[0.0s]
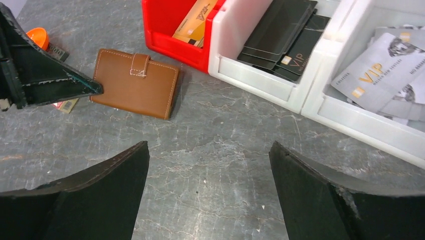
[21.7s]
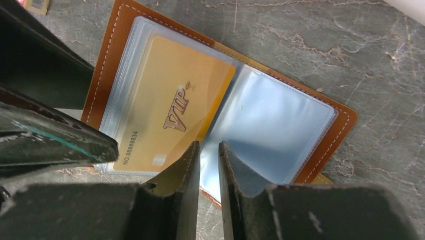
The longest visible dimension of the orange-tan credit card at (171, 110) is 0.085 meters.
